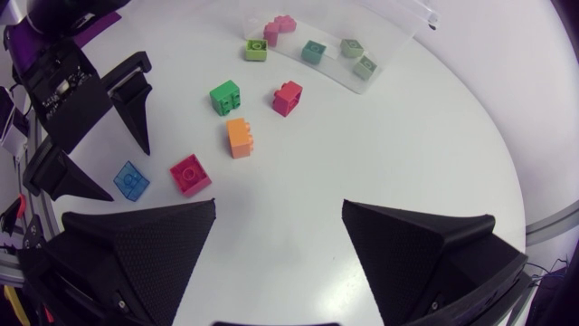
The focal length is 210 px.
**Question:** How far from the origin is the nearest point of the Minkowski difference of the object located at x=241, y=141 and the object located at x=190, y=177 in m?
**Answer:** 0.03

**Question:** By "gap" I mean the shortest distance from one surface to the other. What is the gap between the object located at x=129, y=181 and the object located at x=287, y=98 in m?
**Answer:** 0.17

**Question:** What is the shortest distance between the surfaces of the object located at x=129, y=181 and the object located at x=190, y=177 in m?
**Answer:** 0.03

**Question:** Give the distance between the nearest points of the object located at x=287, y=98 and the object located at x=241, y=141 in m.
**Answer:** 0.05

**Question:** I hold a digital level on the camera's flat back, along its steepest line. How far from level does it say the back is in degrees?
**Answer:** 24

